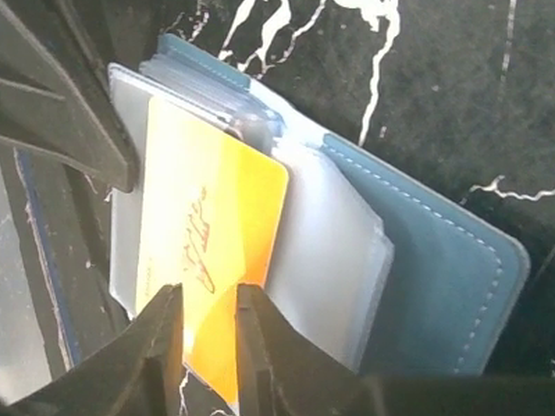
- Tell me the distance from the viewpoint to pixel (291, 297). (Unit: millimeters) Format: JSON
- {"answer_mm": 153}
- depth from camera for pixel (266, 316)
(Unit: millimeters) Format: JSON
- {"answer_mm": 115}
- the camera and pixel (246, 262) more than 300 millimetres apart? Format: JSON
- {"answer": false}
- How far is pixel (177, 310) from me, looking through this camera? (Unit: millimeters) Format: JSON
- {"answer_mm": 122}
